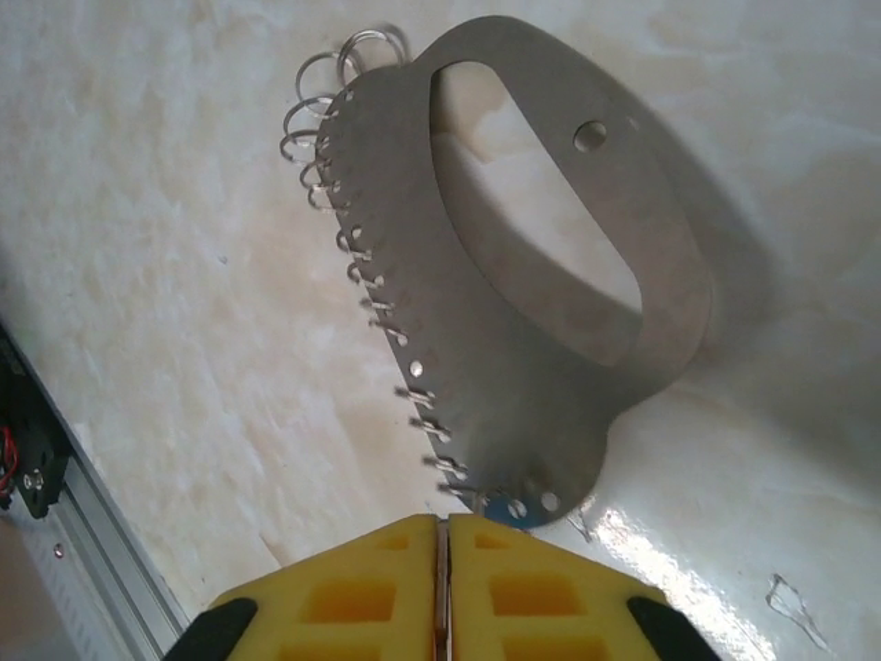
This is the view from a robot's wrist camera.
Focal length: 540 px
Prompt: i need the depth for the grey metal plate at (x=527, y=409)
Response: Estimated at 14.7 cm.

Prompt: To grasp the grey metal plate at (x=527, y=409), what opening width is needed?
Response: Maybe 9.0 cm.

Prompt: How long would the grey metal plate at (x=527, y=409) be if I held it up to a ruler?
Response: I make the grey metal plate at (x=527, y=409) about 12.8 cm.

